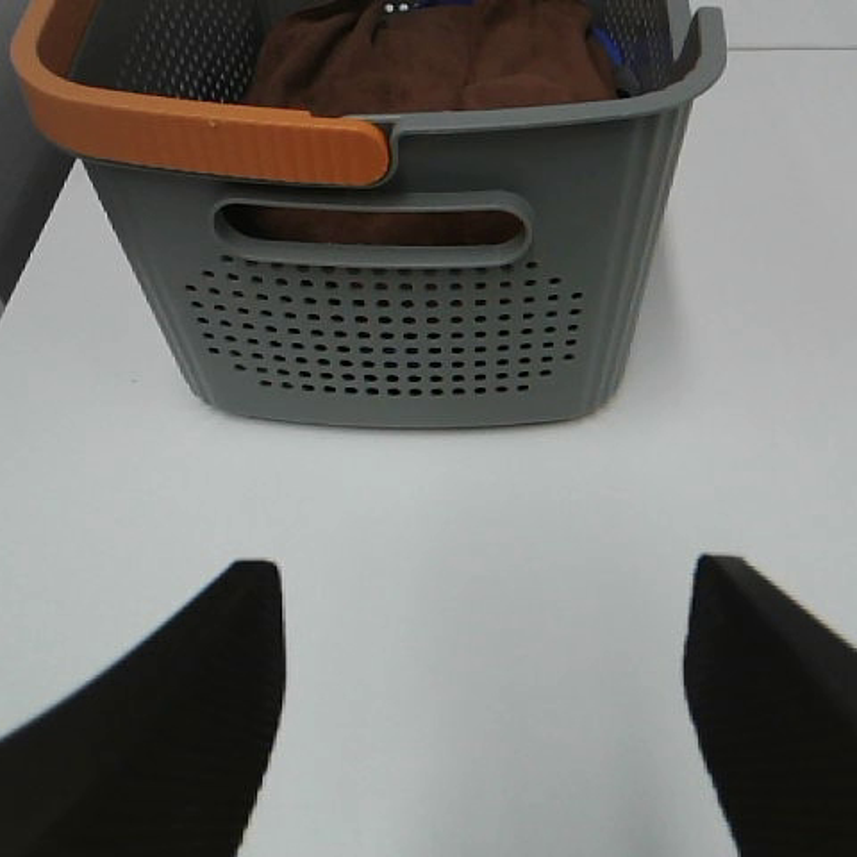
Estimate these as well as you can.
If this photo were printed on thin paper and viewed from the back against a light, which side would the orange handle be on, right or left?
Answer: right
Which way should the orange handle be pushed to move it toward the nearest side edge of the photo, left or right?
Answer: left
